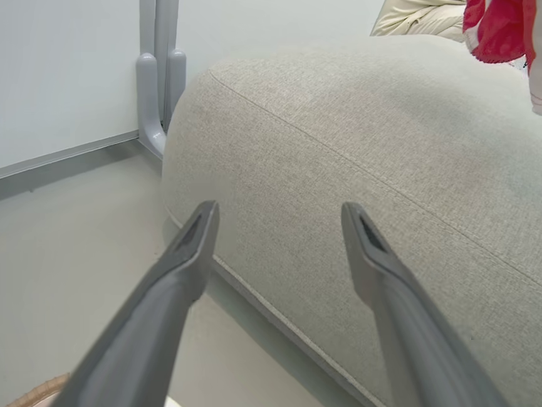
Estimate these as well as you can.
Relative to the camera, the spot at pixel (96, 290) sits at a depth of 45.5 cm.
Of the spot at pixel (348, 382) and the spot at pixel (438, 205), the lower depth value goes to the spot at pixel (438, 205).
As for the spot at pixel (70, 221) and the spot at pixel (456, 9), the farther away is the spot at pixel (456, 9).
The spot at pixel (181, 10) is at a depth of 55.7 cm.
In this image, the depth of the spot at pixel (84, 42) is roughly 46.1 cm.
